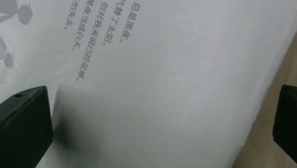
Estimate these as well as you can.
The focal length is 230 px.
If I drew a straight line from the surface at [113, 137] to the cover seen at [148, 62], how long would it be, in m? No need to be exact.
~0.03 m
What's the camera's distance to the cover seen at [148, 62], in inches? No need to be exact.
Somewhere near 3 in.
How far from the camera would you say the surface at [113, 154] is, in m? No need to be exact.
0.08 m, roughly.
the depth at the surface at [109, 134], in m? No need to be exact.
That's 0.08 m.
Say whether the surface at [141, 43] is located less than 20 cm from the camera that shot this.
yes
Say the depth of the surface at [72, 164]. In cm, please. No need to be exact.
Estimated at 9 cm.
